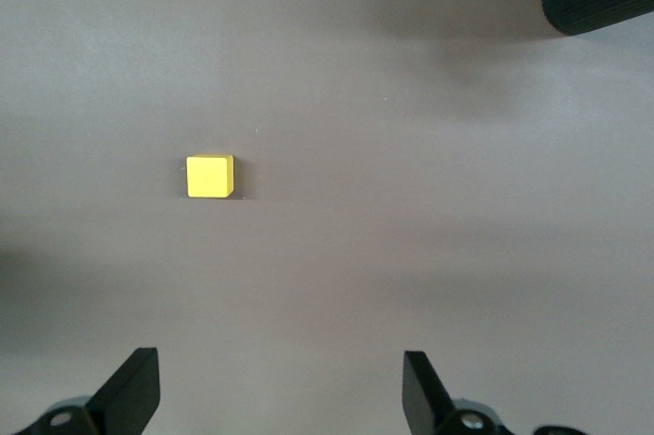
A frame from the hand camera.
Let me know the depth of the yellow block seen at (211, 176). Use a full sentence.
Measured from the camera, the yellow block seen at (211, 176) is 507 mm away.
Left/right offset of the yellow block seen at (211, 176) with respect to the end effector? Use a full sentence.
Centering the tool tip on the yellow block seen at (211, 176) calls for a sideways translation of 109 mm to the left.
